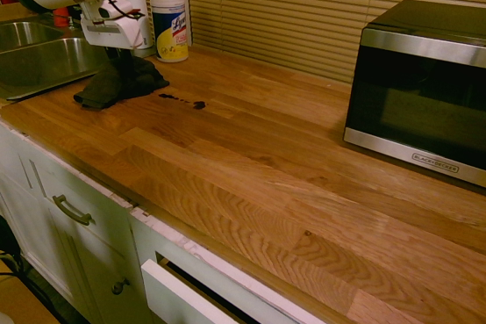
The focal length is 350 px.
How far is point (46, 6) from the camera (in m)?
0.712
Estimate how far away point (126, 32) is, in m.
0.803
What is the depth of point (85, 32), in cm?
91.5
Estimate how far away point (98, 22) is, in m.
0.832
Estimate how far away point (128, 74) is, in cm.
90.9
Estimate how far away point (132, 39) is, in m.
0.817
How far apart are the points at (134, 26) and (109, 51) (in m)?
0.136
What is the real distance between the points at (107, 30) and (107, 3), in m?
0.070
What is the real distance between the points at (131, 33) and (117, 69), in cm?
16.1
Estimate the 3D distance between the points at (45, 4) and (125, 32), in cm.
16.5
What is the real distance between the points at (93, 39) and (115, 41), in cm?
10.1
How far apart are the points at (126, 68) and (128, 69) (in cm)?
0.6
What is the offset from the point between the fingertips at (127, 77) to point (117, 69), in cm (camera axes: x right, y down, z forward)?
-2.5, -2.1, -0.4
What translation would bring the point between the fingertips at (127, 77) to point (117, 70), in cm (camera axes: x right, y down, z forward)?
-2.7, -1.8, -0.5
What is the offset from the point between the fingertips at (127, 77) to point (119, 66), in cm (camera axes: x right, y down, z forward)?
-2.1, -3.1, -0.2
